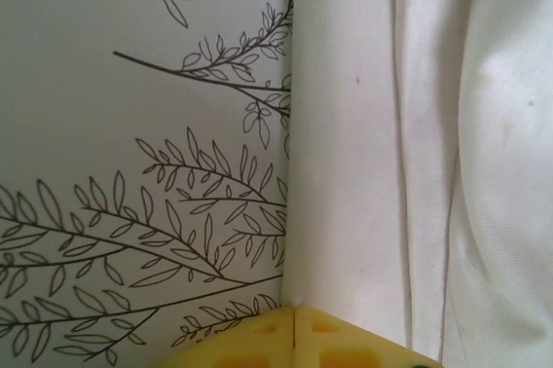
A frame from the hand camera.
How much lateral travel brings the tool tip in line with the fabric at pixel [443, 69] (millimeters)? right by 42
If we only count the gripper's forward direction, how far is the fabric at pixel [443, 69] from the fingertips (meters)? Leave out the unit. 0.041
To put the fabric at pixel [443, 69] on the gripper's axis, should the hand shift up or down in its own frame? up
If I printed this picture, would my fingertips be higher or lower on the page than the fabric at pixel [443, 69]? lower
